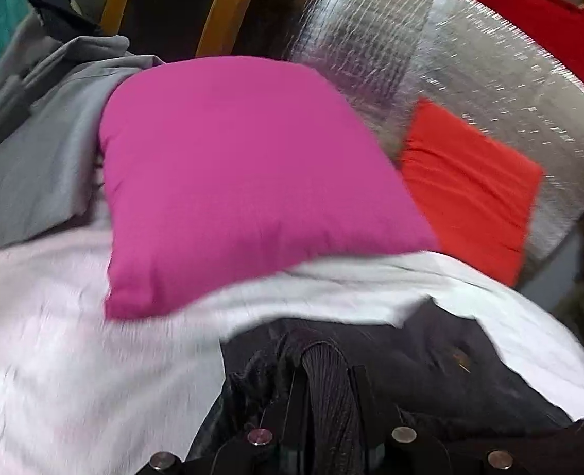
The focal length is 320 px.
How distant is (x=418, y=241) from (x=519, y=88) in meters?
0.640

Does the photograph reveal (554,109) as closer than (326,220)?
No

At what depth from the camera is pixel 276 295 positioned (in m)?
0.351

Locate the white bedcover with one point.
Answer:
[41, 377]

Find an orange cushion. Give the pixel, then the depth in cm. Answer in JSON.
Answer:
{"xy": [469, 188], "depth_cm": 64.9}

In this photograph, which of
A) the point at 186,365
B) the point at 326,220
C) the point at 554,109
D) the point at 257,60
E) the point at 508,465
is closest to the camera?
the point at 508,465

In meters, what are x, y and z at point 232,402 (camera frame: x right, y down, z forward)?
(-0.033, 0.084, 0.147)

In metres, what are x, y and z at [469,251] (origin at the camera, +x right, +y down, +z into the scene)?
(0.384, 0.019, 0.612)

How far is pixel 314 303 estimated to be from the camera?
359 millimetres

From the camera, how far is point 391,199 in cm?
36.6

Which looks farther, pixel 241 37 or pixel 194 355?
pixel 241 37

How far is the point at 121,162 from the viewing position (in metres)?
0.285

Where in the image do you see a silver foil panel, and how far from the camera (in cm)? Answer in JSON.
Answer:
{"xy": [480, 67], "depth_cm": 62.6}

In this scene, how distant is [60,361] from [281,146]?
0.294 meters

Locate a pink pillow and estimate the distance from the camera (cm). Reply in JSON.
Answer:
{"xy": [243, 177], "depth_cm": 29.1}

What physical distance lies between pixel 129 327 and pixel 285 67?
14.46 inches

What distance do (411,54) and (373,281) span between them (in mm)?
620

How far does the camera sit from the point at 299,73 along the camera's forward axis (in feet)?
1.306

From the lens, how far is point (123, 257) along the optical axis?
0.853 ft

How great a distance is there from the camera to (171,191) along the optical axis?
273mm

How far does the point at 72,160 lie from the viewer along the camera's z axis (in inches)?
11.67

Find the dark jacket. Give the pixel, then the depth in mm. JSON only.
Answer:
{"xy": [454, 372], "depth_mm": 299}
